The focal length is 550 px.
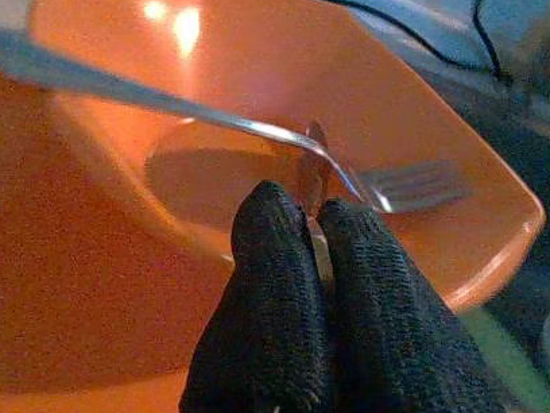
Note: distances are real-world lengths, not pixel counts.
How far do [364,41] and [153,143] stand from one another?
126 mm

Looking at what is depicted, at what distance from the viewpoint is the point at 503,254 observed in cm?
19.2

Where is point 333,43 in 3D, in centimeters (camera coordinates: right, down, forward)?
(3.0, -8.5, 28.0)

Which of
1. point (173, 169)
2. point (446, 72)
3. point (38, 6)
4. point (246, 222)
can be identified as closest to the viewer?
point (246, 222)

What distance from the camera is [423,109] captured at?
0.855 ft

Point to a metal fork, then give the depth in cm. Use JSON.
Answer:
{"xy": [399, 184], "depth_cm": 24.4}

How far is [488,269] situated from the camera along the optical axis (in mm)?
184

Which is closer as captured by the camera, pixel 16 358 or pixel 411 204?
pixel 16 358

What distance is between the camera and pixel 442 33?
537 mm

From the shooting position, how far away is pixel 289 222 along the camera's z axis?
82 millimetres

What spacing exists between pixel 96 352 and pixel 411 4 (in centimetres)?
47.3

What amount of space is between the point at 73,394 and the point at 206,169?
11.2cm

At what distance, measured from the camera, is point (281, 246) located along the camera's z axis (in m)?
0.07

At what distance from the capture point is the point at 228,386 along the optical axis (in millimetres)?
62

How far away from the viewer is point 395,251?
0.08m

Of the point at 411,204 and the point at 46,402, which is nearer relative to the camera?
the point at 46,402

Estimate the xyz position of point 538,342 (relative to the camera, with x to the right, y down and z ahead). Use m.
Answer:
(0.262, 0.135, 0.548)

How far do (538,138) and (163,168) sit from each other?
438mm
